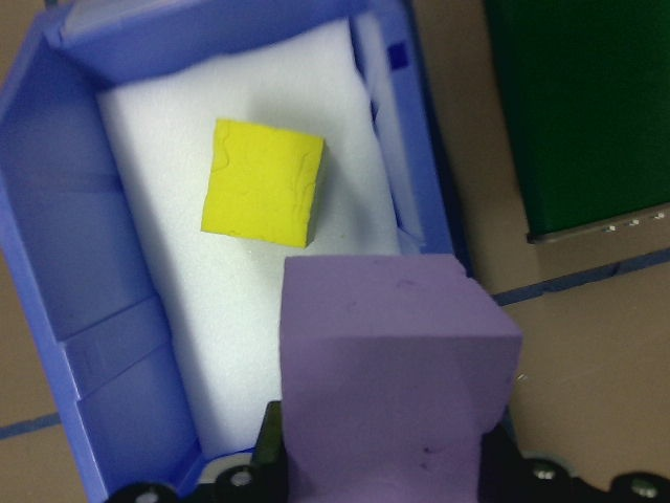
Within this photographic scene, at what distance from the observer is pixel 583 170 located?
272mm

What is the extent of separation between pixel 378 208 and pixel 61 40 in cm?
20.9

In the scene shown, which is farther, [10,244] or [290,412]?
[10,244]

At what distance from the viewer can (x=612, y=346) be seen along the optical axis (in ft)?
1.164

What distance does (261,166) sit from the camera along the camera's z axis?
25.7 cm

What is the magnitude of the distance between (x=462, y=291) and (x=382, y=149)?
0.187 metres

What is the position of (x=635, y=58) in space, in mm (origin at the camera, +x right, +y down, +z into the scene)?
(162, -106, 264)

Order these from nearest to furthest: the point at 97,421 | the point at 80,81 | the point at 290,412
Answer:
the point at 290,412, the point at 97,421, the point at 80,81

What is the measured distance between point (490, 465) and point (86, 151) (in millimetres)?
282

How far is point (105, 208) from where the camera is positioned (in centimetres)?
29.9

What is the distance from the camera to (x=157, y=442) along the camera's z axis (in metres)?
0.292

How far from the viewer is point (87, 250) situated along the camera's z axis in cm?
27.1

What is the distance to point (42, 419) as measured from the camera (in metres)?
0.383

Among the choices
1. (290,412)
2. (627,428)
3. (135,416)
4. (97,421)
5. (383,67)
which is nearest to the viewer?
(290,412)

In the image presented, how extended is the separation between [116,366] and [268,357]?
0.099 meters

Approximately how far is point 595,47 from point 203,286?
0.277 metres

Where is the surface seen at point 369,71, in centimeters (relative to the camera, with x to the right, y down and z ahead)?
(1.7, -10.3, 27.7)

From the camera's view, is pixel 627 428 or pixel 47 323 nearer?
pixel 47 323

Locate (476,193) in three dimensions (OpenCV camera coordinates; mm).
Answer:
(98, -42, 344)

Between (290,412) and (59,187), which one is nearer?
(290,412)

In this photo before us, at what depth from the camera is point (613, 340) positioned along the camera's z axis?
354mm

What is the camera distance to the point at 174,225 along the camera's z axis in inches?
12.82

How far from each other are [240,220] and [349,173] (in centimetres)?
8.8
